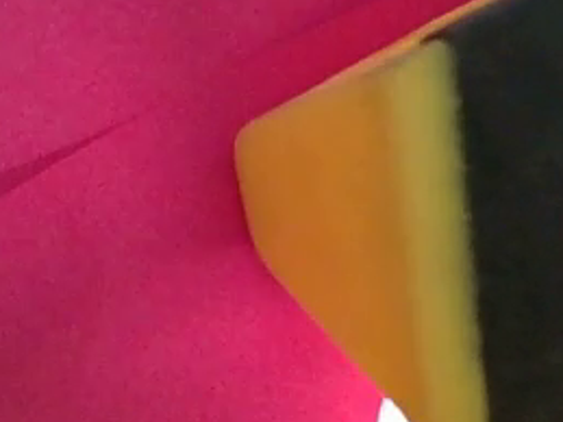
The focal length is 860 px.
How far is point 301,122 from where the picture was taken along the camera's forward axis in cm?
7.6

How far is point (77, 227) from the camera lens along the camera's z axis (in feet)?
0.296

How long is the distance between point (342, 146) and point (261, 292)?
3.5 cm

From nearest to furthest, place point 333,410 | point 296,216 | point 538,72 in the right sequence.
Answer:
point 538,72
point 296,216
point 333,410

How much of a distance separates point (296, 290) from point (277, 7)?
3.2 cm

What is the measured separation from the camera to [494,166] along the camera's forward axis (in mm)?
54

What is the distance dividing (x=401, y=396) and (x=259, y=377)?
34mm

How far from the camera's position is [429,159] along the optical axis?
57 mm

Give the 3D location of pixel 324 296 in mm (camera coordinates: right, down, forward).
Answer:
(4, 8, 80)

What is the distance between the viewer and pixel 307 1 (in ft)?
0.327

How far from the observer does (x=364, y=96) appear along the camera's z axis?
0.062 m

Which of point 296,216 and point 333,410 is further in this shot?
point 333,410

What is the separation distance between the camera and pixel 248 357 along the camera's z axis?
0.099 m

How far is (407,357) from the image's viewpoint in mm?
65

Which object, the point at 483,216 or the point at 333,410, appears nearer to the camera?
the point at 483,216

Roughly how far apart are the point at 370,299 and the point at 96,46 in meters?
0.040

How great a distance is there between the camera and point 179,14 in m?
0.094

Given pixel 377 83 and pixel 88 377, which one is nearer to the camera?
pixel 377 83

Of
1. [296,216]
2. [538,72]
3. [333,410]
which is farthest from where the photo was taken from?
[333,410]

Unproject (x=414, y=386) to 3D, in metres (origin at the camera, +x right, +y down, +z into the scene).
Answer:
(0.010, 0.014, 0.066)

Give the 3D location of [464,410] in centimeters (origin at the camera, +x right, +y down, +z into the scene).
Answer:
(1.4, 1.5, 6.2)
